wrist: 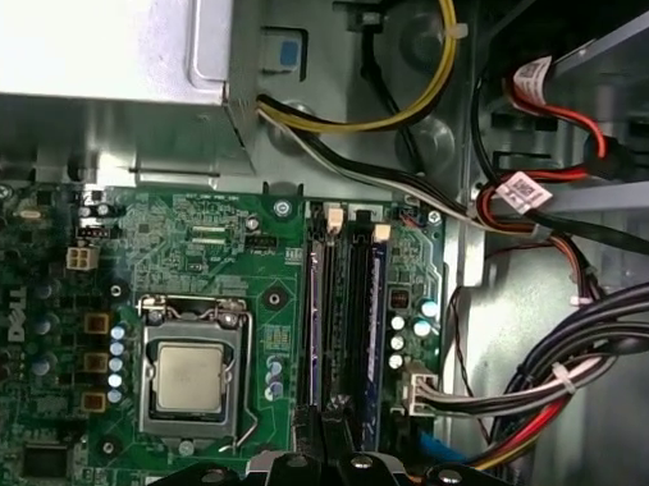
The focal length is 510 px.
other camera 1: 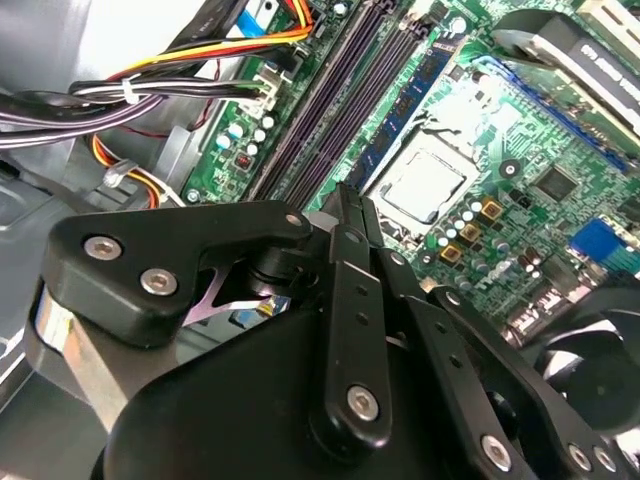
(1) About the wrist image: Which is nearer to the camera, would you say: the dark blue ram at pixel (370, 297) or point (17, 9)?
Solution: Closer: point (17, 9)
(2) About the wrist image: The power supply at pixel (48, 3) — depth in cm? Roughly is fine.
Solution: It's about 9 cm away.
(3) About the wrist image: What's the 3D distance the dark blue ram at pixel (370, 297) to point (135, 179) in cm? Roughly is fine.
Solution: 13 cm
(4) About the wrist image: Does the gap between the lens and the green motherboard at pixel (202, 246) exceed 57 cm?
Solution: no
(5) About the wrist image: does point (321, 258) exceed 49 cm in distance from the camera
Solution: no
